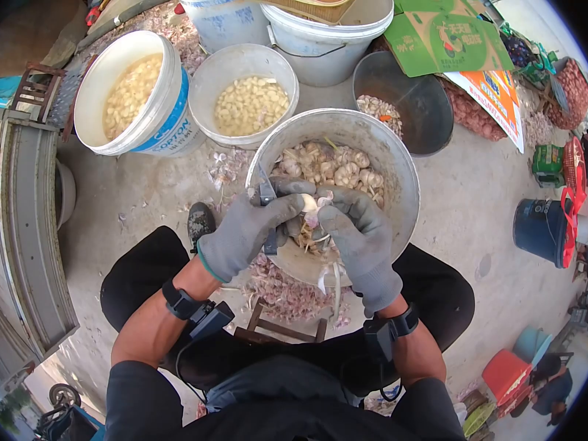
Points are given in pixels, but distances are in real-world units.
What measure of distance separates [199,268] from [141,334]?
0.435 ft

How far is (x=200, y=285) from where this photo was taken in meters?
0.255

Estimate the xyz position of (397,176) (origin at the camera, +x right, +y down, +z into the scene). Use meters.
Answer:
(0.212, -0.089, 0.422)

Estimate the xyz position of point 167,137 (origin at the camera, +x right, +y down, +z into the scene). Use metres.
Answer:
(-0.316, -0.211, 0.477)

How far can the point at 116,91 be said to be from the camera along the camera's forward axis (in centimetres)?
41.1

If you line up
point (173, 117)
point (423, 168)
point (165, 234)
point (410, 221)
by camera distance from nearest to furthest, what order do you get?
point (410, 221) → point (173, 117) → point (165, 234) → point (423, 168)

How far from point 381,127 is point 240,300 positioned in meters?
0.706

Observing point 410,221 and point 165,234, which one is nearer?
point 410,221

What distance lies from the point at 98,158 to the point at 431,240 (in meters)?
1.416

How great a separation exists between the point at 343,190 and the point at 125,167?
2.786ft

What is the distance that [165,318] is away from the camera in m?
0.236

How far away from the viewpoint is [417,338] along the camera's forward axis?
259 millimetres

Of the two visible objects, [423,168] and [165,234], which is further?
[423,168]

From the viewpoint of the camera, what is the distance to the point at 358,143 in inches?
18.89

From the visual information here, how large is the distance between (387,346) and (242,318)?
642mm

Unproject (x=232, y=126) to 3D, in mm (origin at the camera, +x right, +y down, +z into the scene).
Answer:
(-178, -280, 611)

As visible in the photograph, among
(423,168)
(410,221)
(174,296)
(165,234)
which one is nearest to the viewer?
(174,296)

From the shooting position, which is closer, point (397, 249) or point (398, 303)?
point (398, 303)

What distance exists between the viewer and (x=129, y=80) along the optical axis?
40.2 cm

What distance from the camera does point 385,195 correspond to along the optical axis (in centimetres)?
50.1

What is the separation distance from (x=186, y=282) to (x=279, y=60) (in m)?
0.508

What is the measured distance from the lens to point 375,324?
24.6cm

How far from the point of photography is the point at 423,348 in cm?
25.6
